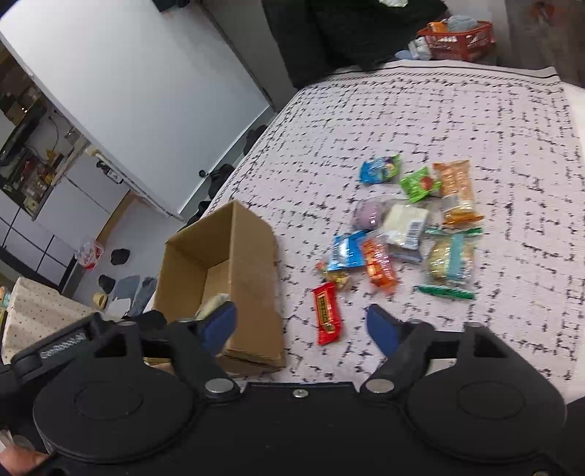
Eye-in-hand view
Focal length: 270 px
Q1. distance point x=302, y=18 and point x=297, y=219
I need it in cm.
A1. Roughly 46.1 cm.

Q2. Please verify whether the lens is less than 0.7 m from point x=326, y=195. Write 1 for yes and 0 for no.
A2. 1

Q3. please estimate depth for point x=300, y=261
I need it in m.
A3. Roughly 0.365 m.

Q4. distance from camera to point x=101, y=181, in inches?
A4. 76.4 in from the camera.

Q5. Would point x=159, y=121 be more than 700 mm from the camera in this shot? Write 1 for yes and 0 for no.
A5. 1

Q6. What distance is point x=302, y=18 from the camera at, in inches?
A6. I'd estimate 18.0 in.

